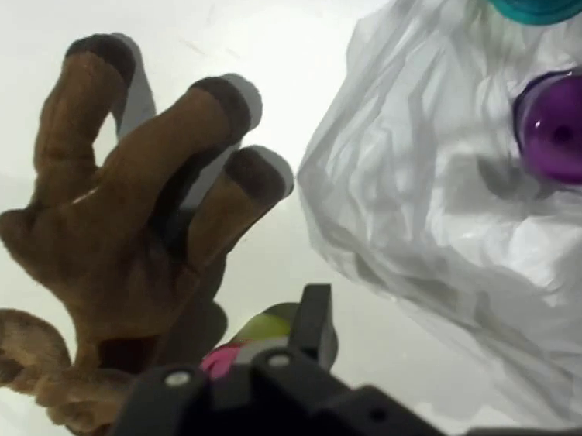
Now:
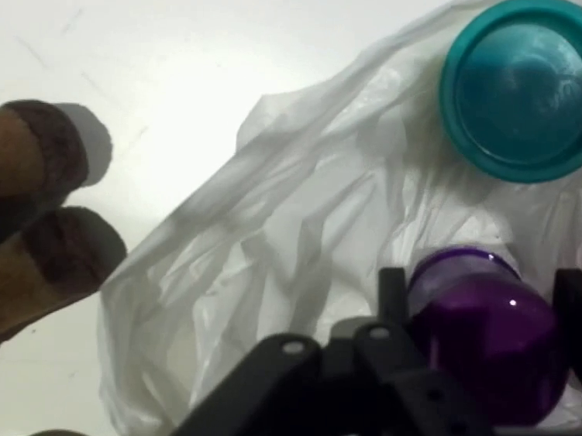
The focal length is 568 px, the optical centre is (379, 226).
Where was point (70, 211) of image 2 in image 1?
[248, 149]
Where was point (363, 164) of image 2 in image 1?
[436, 45]
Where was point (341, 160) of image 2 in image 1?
[421, 48]
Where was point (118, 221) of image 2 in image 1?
[279, 149]
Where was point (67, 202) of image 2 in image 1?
[242, 144]
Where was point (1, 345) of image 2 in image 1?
[227, 255]
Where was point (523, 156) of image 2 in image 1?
[551, 1]
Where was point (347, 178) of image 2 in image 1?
[430, 61]
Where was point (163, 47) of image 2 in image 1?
[273, 12]
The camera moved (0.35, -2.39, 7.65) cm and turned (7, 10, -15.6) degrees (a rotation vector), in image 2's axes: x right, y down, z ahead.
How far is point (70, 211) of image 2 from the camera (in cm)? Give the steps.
In image 1: (248, 149)
Lens distortion: small
Without the rotation = (248, 149) rotated by (-7, -10, 15.6) degrees = (159, 168)
Shift in x = 159 - 70 = 89 px
Pixels from centre = 159 - 379 = -220 px
Depth = (focal length * move right - pixels from centre * move ahead) / shift = (568 * 0.35 - (-220) * 7.65) / 89 = (198.8 - (-1683)) / 89 = 1881.8 / 89 = 21.1 cm
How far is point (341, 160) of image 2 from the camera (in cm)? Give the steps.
In image 1: (421, 48)
Lens distortion: small
Without the rotation = (421, 48) rotated by (-7, -10, 15.6) degrees = (359, 126)
Shift in y = 126 - 160 = -34 px
Pixels from centre = 126 - 226 = -100 px
Depth = (focal length * move down - pixels from centre * move ahead) / shift = (568 * (-2.39) - (-100) * 7.65) / (-34) = (-1357.52 - (-765)) / (-34) = -592.52 / (-34) = 17.4 cm
